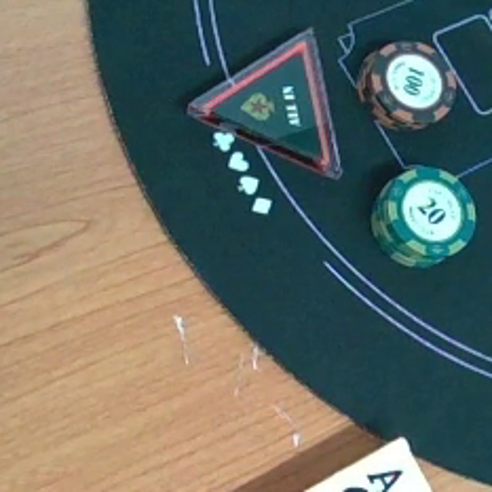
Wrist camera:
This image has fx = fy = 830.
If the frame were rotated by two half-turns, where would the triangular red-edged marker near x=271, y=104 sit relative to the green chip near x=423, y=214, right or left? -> left
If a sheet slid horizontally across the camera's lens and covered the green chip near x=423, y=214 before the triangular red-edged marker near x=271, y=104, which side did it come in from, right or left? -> right
